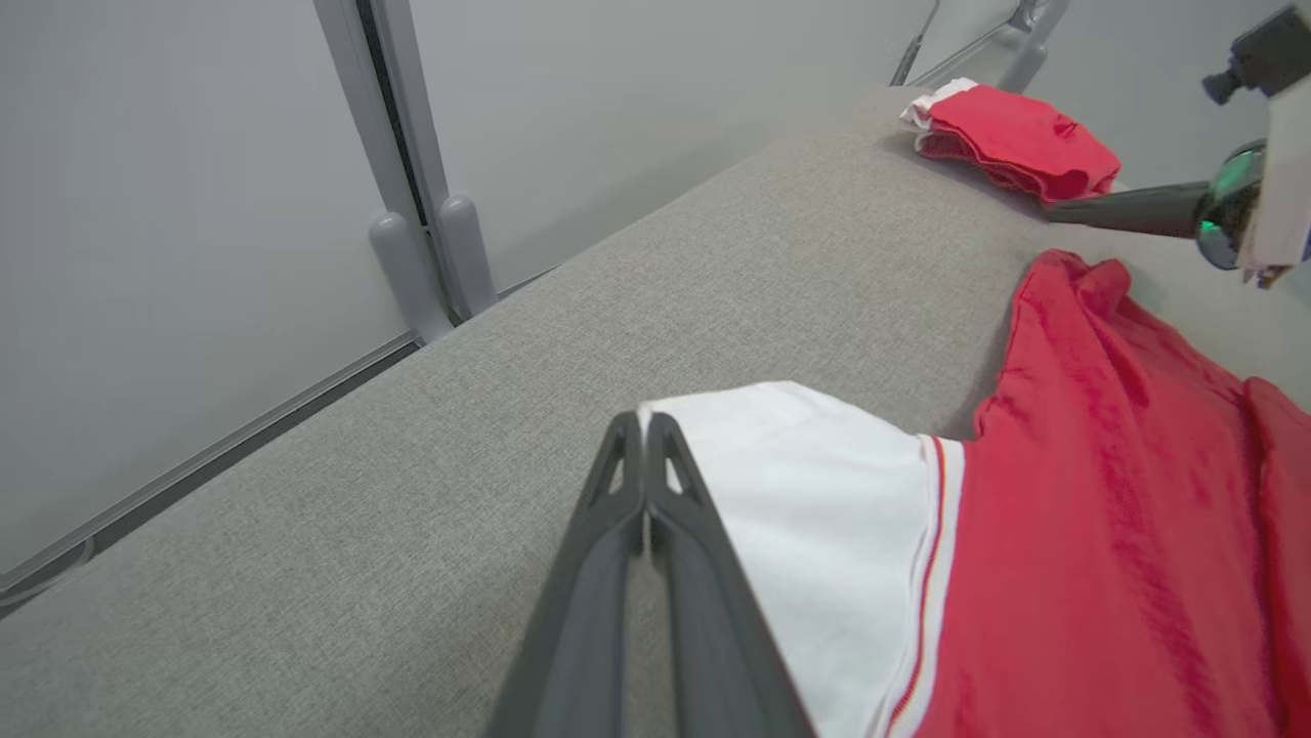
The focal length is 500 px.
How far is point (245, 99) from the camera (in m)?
0.336
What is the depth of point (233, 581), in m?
0.192
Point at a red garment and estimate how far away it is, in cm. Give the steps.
Pixel: (999, 129)
Endpoints: (930, 112), (1115, 177)
Size in the image = √((1115 − 930)² + (177 − 112)²) = 196 px
Real size ≈ 15.5 cm
Depth = focal length × real size / size in the image = 500 × 15.5 / 196 = 39.5 cm
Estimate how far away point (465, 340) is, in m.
0.271
